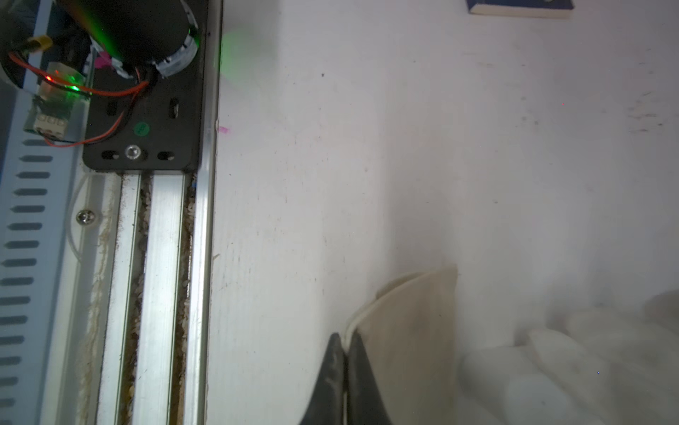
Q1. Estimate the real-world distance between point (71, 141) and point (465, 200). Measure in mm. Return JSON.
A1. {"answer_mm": 305}

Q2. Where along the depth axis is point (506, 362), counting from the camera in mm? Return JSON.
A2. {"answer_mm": 170}

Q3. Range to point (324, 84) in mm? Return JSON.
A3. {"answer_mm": 212}

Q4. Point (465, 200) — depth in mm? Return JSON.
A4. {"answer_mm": 216}

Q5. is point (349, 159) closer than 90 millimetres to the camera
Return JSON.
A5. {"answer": false}

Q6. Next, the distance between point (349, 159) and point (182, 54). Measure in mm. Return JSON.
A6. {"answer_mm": 145}

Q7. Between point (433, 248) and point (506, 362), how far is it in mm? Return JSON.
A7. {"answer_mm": 88}

